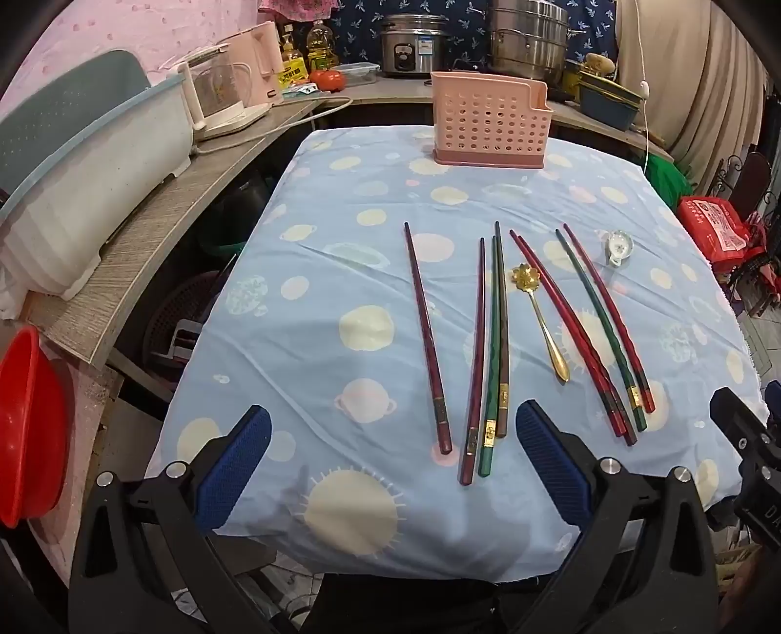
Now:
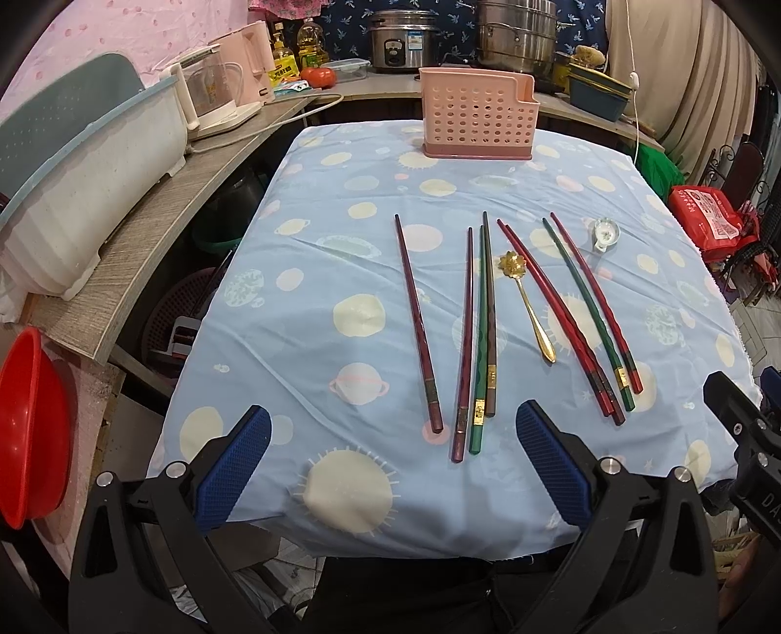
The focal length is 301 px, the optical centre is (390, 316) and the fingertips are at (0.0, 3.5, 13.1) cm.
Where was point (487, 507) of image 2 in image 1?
[495, 531]
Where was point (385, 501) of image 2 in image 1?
[390, 523]
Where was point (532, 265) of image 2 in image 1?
[546, 279]
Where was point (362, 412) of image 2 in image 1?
[368, 431]
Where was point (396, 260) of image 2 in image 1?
[405, 270]
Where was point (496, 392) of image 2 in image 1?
[508, 412]
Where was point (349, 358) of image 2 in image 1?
[356, 373]
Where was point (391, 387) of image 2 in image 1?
[399, 405]
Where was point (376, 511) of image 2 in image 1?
[380, 533]
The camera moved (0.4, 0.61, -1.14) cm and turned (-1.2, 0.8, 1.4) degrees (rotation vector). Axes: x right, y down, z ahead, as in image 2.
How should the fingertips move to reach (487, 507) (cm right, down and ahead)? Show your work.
Same point in image 1: (495, 531)
Lens distortion: too large to triangulate
Depth: about 16.2 cm
Right of the camera: about 6.4 cm
Down from the camera: about 12.6 cm
From the fingertips = (right, down, depth) - fingertips = (6.4, 12.6, 16.2) - (0.0, 3.5, 13.1) = (6.4, 9.1, 3.1) cm
Between the fingers? no
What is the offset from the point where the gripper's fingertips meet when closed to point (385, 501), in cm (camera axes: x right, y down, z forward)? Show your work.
Same point in image 1: (390, 523)
Lens distortion: too large to triangulate
Depth: about 17.1 cm
Right of the camera: about -0.3 cm
Down from the camera: about 12.2 cm
From the fingertips = (right, down, depth) - fingertips = (-0.3, 12.2, 17.1) - (0.0, 3.5, 13.1) = (-0.3, 8.7, 4.0) cm
Between the fingers? no
